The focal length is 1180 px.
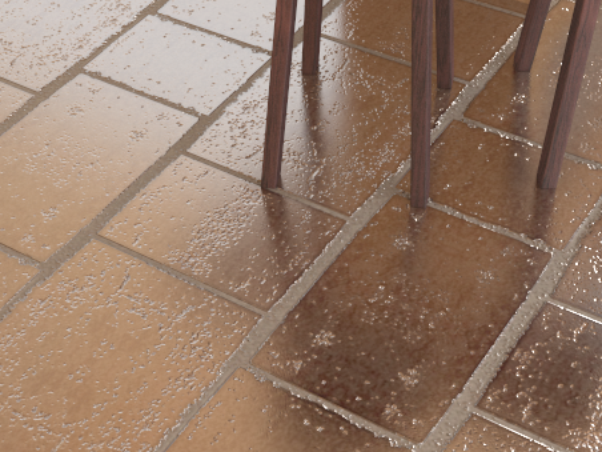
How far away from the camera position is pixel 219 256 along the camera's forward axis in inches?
89.4

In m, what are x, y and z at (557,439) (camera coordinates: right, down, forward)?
(0.42, 0.35, 1.95)

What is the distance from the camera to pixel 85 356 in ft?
6.84

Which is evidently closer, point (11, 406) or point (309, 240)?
point (11, 406)

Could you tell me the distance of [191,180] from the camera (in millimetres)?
2437

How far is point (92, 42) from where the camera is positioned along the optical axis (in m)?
2.82

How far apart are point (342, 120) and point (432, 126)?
19 centimetres

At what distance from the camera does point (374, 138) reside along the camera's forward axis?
2.53 metres

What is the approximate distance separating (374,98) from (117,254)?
0.71 metres

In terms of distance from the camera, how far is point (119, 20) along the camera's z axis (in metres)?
2.88

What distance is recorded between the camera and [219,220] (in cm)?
235

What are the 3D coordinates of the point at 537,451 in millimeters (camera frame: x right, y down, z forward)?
(382, 365, 1931)

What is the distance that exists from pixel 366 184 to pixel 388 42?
51 centimetres

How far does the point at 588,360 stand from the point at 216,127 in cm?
95

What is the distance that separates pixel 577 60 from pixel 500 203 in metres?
0.31

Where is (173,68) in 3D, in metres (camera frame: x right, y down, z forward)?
(-0.29, -0.36, 2.73)

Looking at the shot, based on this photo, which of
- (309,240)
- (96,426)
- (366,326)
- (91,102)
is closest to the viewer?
(96,426)

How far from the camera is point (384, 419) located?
198cm

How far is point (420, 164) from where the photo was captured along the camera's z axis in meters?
2.31

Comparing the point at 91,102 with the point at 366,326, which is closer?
the point at 366,326

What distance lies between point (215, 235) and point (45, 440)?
22.3 inches

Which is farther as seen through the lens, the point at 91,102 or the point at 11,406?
the point at 91,102

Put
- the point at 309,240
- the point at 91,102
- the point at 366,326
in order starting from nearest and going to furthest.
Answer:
the point at 366,326 → the point at 309,240 → the point at 91,102
